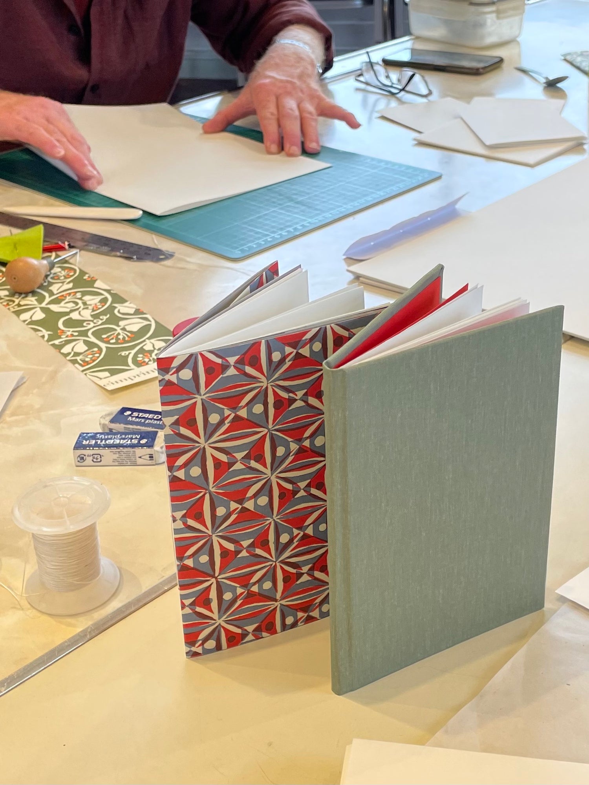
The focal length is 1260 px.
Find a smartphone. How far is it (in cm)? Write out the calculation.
Pixel: (445, 61)
Edge pixels: (382, 58), (500, 64)
Span in pixels = sqrt((500 - 382)^2 + (64 - 58)^2) = 118 px
Physical span: about 16.3 cm
Depth = focal length * physical span / span in pixels = 1260 * 16.3 / 118 = 174.1 cm
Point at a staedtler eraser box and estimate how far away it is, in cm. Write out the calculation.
Pixel: (118, 449)
Edge pixels: (74, 450), (162, 448)
Span in pixels = sqrt((162 - 74)^2 + (450 - 448)^2) = 88 px
Physical span: about 5.9 cm
Depth = focal length * physical span / span in pixels = 1260 * 5.9 / 88 = 84.5 cm
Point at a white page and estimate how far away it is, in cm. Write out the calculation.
Pixel: (174, 157)
Edge pixels: (35, 150), (325, 167)
Span in pixels = sqrt((325 - 35)^2 + (167 - 150)^2) = 290 px
Physical span: about 31.1 cm
Depth = focal length * physical span / span in pixels = 1260 * 31.1 / 290 = 135.1 cm
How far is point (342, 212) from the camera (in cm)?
122.0
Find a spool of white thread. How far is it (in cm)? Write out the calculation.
Pixel: (66, 544)
Edge pixels: (58, 477), (75, 614)
Span in pixels = sqrt((75 - 58)^2 + (614 - 477)^2) = 138 px
Physical span: about 7.9 cm
Depth = focal length * physical span / span in pixels = 1260 * 7.9 / 138 = 72.1 cm
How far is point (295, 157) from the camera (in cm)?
137.6
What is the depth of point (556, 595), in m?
0.741
